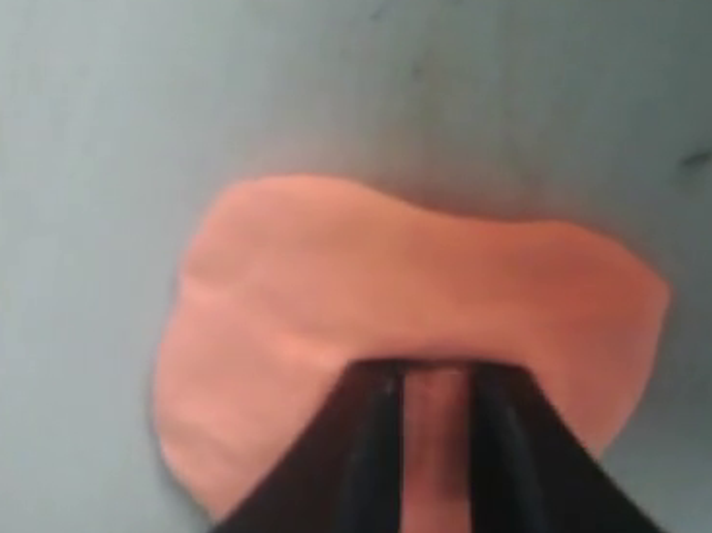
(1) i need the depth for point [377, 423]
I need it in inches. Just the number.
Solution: 3.9
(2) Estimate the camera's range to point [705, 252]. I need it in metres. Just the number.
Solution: 0.121
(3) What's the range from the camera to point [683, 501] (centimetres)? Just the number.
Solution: 13.9
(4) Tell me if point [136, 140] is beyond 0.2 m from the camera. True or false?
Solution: False.
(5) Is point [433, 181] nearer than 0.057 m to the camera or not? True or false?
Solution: False.
